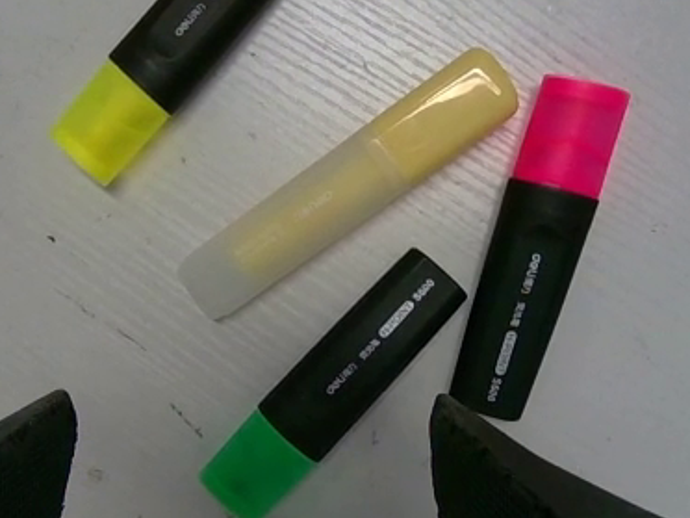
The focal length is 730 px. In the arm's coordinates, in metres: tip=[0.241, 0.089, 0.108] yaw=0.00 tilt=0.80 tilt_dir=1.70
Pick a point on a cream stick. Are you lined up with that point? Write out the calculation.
Cream stick: pixel (345, 181)
Spot straight below the gripper: (297, 354)
Gap right in the image ~ 0.015 m
Gap up in the image ~ 0.054 m
Image right, in the arm's axes = (cos(yaw), sin(yaw)) = (cos(0.00), sin(0.00)) = (1.000, 0.000)
Image up, in the arm's axes = (-sin(yaw), cos(yaw)) = (0.000, 1.000)
Move = gap right * image right + gap up * image up = 0.015 * (1.000, 0.000) + 0.054 * (0.000, 1.000) = (0.015, 0.054) m
New position = tip + move = (0.241, 0.089) + (0.015, 0.054) = (0.256, 0.143) m
Distance to move = sqrt(0.015**2 + 0.054**2) = 0.056 m
Lined up (within 0.02 m)? 0.056 >= 0.02, so no
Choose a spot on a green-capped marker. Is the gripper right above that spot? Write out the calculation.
Green-capped marker: pixel (334, 383)
Spot straight below the gripper: (297, 354)
Gap right in the image ~ 0.012 m
Gap up in the image ~ -0.009 m
Image right, in the arm's axes = (cos(yaw), sin(yaw)) = (cos(0.00), sin(0.00)) = (1.000, 0.000)
Image up, in the arm's axes = (-sin(yaw), cos(yaw)) = (0.000, 1.000)
Move = gap right * image right + gap up * image up = 0.012 * (1.000, 0.000) + (-0.009) * (0.000, 1.000) = (0.012, -0.009) m
New position = tip + move = (0.241, 0.089) + (0.012, -0.009) = (0.253, 0.080) m
Distance to move = sqrt(0.012**2 + (-0.009)**2) = 0.015 m
Lined up (within 0.02 m)? 0.015 < 0.02, so yes
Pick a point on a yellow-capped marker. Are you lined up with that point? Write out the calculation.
Yellow-capped marker: pixel (188, 30)
Spot straight below the gripper: (297, 354)
Gap right in the image ~ -0.035 m
Gap up in the image ~ 0.100 m
Image right, in the arm's axes = (cos(yaw), sin(yaw)) = (cos(0.00), sin(0.00)) = (1.000, 0.000)
Image up, in the arm's axes = (-sin(yaw), cos(yaw)) = (0.000, 1.000)
Move = gap right * image right + gap up * image up = -0.035 * (1.000, 0.000) + 0.100 * (0.000, 1.000) = (-0.035, 0.100) m
New position = tip + move = (0.241, 0.089) + (-0.035, 0.100) = (0.206, 0.189) m
Distance to move = sqrt((-0.035)**2 + 0.100**2) = 0.106 m
Lined up (within 0.02 m)? 0.106 >= 0.02, so no
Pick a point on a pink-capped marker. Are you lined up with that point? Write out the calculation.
Pink-capped marker: pixel (542, 244)
Spot straight below the gripper: (297, 354)
Gap right in the image ~ 0.074 m
Gap up in the image ~ 0.036 m
Image right, in the arm's axes = (cos(yaw), sin(yaw)) = (cos(0.00), sin(0.00)) = (1.000, 0.000)
Image up, in the arm's axes = (-sin(yaw), cos(yaw)) = (0.000, 1.000)
Move = gap right * image right + gap up * image up = 0.074 * (1.000, 0.000) + 0.036 * (0.000, 1.000) = (0.074, 0.036) m
New position = tip + move = (0.241, 0.089) + (0.074, 0.036) = (0.315, 0.125) m
Distance to move = sqrt(0.074**2 + 0.036**2) = 0.082 m
Lined up (within 0.02 m)? 0.082 >= 0.02, so no
